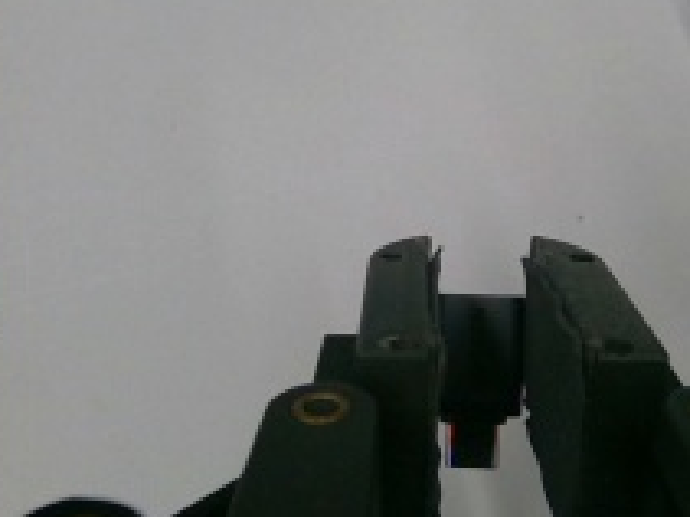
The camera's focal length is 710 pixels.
[request] In terms of distance to the camera, which is greater: pixel (537, 80) or pixel (413, 407)?
A: pixel (537, 80)
B: pixel (413, 407)
[reply] A
[request] Tell me the distance between the camera and pixel (86, 63).
A: 39.7 centimeters
B: 18.3 centimeters
[reply] B
[request] what is distance of pixel (40, 394) to the camera
A: 33.5 centimeters
B: 15.5 centimeters
C: 7.2 centimeters
[reply] B
